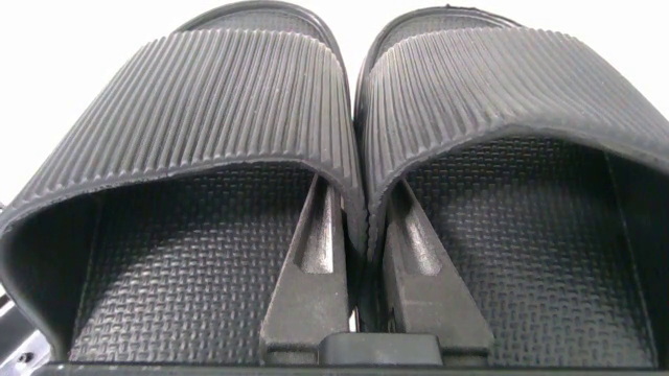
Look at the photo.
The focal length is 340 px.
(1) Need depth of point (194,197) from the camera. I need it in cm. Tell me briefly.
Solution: It's roughly 10.8cm from the lens.
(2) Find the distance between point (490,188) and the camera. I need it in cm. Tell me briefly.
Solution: 11.9cm, roughly.
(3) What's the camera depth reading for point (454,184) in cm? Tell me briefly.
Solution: Its depth is about 11.7cm.
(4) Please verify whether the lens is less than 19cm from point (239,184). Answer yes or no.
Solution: yes
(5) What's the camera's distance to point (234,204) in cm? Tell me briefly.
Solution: Depth: 11.0cm.
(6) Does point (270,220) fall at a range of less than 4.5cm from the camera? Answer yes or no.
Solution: no
